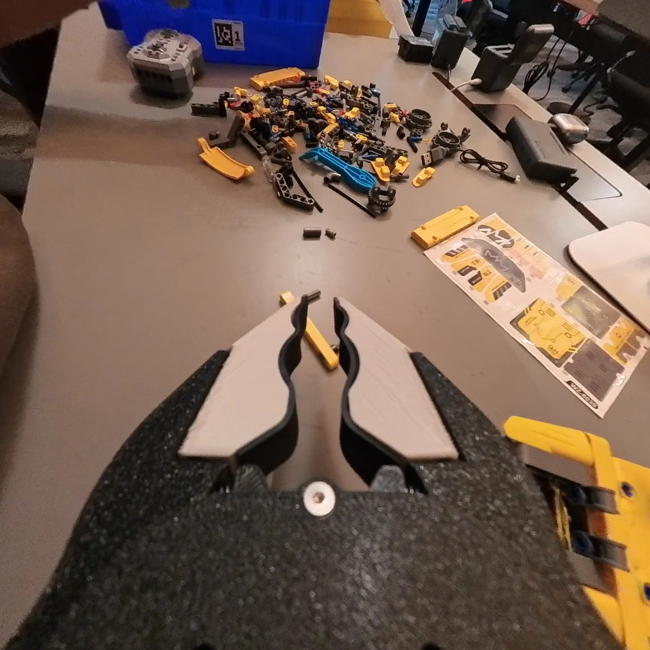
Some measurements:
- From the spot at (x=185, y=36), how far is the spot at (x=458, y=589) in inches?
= 21.6
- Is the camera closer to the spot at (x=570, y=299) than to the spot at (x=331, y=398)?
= No
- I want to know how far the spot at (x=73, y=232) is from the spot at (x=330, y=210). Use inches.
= 8.7
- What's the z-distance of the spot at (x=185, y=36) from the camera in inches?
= 13.7
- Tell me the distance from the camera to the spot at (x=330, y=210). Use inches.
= 11.0
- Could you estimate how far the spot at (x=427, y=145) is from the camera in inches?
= 14.8
